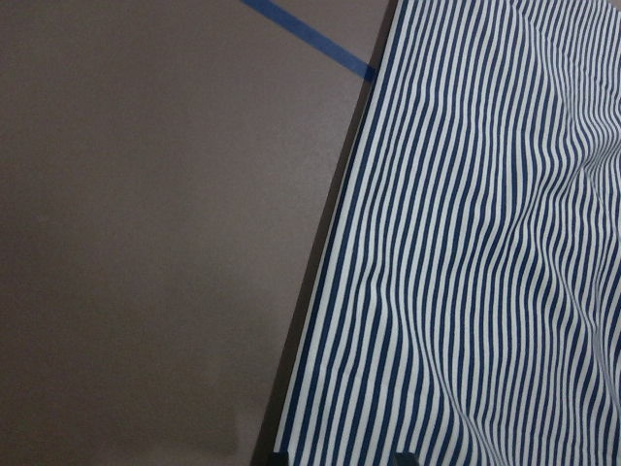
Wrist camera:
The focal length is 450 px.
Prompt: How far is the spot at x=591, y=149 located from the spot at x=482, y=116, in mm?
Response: 92 mm.

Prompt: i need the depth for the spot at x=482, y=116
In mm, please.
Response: 266 mm.

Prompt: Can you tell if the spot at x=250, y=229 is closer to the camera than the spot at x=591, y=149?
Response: Yes.

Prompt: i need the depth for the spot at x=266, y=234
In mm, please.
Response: 193 mm.

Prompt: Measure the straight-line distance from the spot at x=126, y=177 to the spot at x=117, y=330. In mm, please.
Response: 58 mm.

